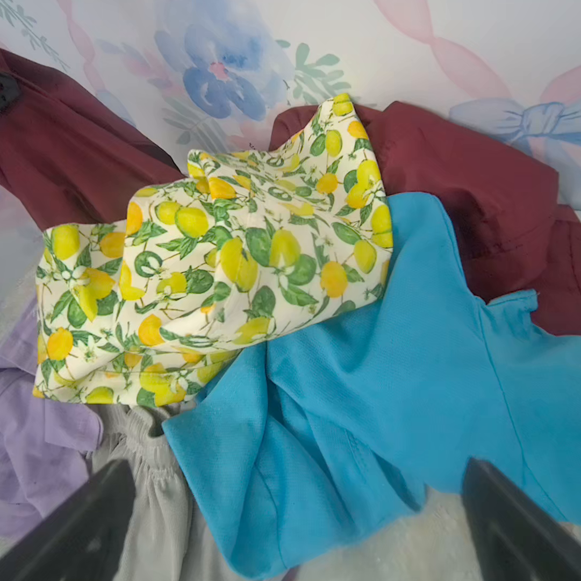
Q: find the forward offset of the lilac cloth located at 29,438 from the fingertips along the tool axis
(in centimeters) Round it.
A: Roughly 18 cm
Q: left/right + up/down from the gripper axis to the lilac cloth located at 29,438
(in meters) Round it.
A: Left by 0.25 m / down by 0.20 m
